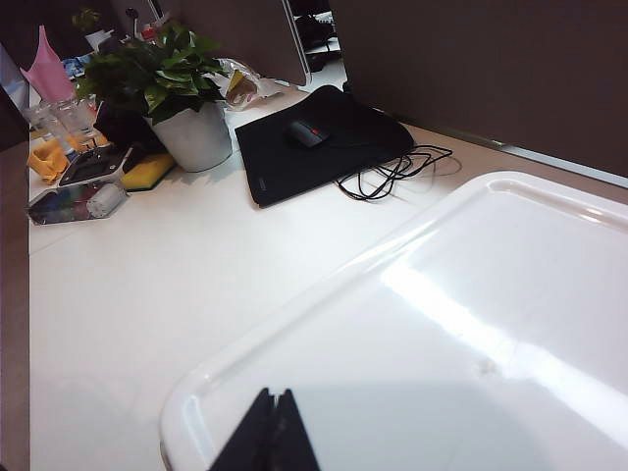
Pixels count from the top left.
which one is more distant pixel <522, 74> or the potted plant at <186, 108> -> the potted plant at <186, 108>
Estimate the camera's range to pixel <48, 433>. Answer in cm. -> approximately 48.1 cm
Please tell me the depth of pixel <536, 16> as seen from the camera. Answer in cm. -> approximately 49.2 cm
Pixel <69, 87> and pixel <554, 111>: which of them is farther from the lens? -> pixel <69, 87>
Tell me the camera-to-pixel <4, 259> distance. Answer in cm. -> approximately 86.3 cm
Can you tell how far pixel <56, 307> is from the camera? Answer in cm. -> approximately 67.5 cm
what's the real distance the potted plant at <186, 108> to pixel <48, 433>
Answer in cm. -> approximately 55.2 cm
